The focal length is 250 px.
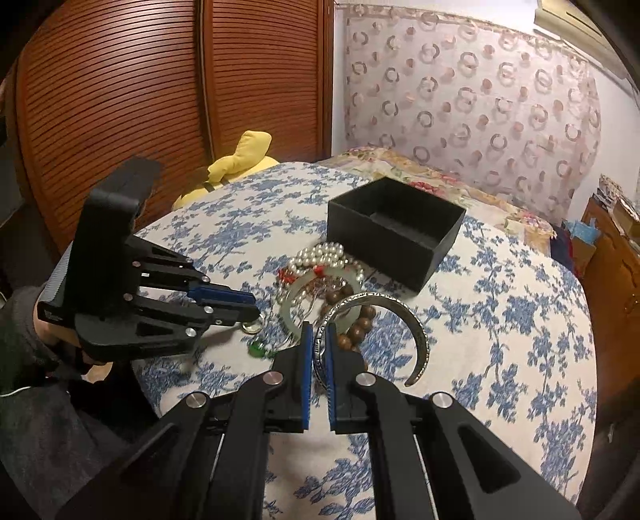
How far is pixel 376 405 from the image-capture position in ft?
0.203

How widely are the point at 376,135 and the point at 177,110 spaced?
72.10 inches

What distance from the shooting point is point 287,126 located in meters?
1.075

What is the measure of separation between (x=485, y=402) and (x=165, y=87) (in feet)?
3.534

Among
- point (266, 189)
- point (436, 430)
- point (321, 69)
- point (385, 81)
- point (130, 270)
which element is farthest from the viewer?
point (385, 81)

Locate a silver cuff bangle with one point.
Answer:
(384, 320)

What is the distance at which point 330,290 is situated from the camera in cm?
22.6

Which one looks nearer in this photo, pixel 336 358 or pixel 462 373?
pixel 336 358

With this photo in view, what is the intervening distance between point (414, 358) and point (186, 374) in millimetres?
192

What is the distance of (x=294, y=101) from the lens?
1.023m

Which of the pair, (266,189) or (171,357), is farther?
(266,189)

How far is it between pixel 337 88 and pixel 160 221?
87.11 inches

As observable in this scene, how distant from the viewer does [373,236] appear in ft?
0.801

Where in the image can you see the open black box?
(394, 228)

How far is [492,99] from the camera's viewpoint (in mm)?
1177

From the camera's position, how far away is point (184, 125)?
697 millimetres

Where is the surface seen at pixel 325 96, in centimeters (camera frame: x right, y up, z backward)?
(4.2, 101.3, -118.2)

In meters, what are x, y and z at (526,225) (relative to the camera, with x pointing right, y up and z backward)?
(1.054, 0.229, -0.905)

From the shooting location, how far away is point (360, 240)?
0.855 ft
